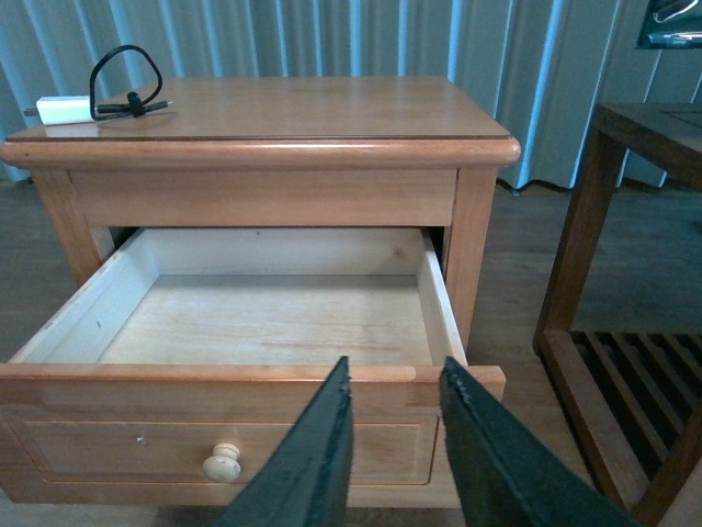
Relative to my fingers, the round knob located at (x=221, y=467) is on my left.
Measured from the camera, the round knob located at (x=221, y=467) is 11.4 inches away.
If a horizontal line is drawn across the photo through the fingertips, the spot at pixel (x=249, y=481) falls below it.
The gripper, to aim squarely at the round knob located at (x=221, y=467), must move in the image down.
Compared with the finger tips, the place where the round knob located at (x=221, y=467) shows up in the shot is lower.
